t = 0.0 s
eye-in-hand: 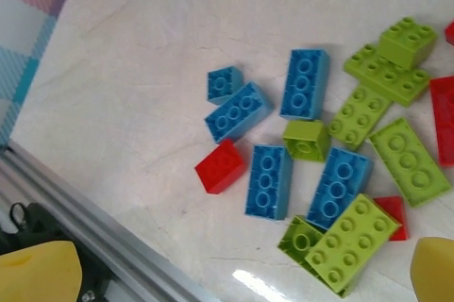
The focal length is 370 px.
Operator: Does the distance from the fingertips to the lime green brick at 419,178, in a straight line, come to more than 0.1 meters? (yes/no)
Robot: yes
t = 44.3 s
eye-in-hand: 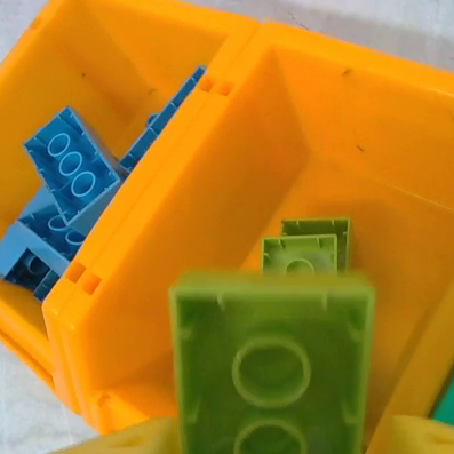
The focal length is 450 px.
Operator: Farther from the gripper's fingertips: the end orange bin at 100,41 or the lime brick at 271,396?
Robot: the end orange bin
